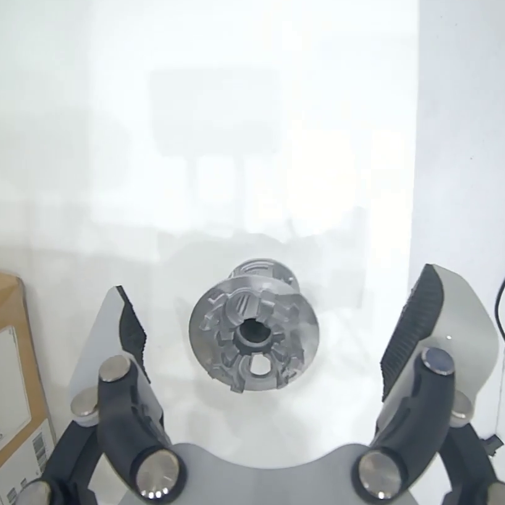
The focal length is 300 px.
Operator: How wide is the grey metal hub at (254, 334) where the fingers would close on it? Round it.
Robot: ~0.05 metres
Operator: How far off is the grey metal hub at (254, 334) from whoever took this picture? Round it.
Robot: ~0.13 metres
